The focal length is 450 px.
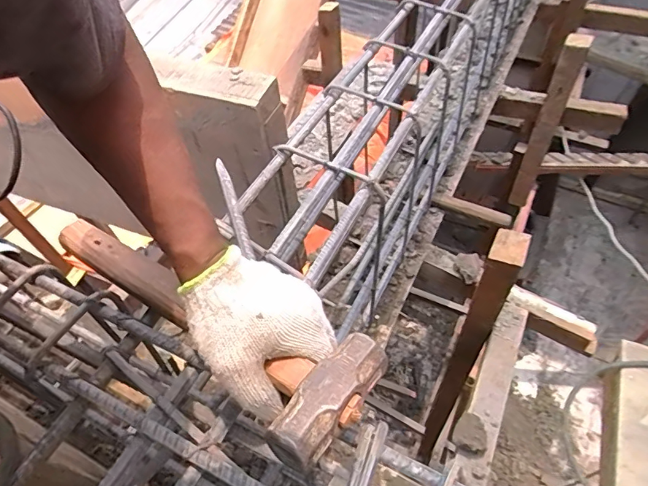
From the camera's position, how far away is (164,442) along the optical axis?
33.8 centimetres

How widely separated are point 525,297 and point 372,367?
0.62 m

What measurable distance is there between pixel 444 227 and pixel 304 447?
89.0 centimetres

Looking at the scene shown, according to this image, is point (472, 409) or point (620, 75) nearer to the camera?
point (472, 409)

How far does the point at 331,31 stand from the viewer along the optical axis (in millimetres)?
1280

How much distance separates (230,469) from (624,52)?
2.65 m

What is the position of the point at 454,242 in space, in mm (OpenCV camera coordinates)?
(313, -1, 1089)

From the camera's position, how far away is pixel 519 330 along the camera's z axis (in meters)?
0.81

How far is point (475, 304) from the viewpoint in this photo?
86.2 cm

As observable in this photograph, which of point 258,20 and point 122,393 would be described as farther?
point 258,20

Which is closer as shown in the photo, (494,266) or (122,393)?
(122,393)

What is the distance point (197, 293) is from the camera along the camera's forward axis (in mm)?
325

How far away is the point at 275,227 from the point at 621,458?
59.3 centimetres

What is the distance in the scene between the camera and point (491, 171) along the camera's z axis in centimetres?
239.8

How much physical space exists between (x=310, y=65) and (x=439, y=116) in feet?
1.87

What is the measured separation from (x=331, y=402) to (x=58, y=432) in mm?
229

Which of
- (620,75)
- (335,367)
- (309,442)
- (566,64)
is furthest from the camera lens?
(620,75)

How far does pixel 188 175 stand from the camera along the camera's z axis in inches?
13.51

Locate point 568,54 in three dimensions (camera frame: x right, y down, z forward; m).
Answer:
(0.545, -0.420, 1.011)

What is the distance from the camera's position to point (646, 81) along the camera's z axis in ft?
7.62

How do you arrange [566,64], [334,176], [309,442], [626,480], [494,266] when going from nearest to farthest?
[309,442], [334,176], [626,480], [494,266], [566,64]

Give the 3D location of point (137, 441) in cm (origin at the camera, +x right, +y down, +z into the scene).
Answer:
(-14.3, 15.2, 34.8)

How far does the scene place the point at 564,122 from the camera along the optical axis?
3.819ft
